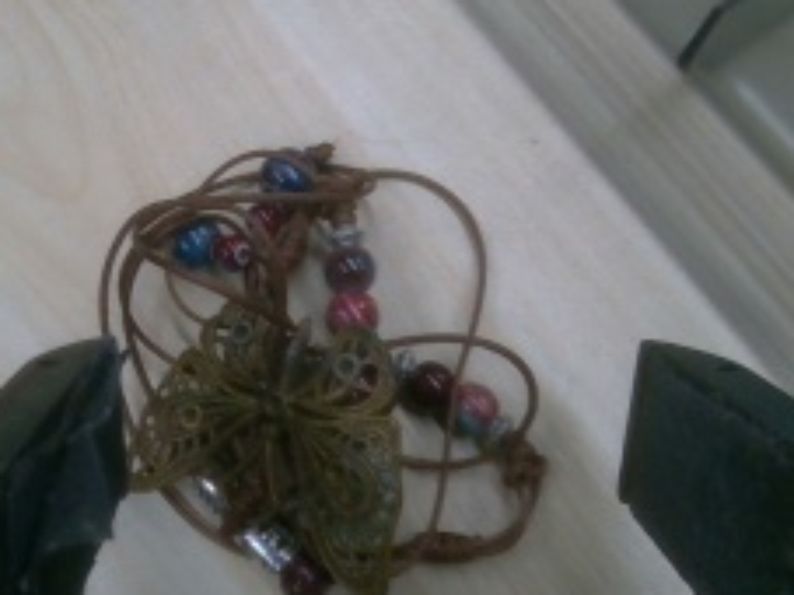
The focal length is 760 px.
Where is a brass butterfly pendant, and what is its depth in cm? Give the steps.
Pixel: (264, 421)
Endpoints: (171, 371), (401, 483)
Span in pixels = √((401 − 171)² + (483 − 371)²) = 256 px
True span ≈ 4.0 cm
Distance from the camera = focal length × true span / span in pixels = 760 × 4.0 / 256 = 11.9 cm
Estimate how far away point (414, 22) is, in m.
0.139
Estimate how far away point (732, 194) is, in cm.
12.7
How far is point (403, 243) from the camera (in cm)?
13.2
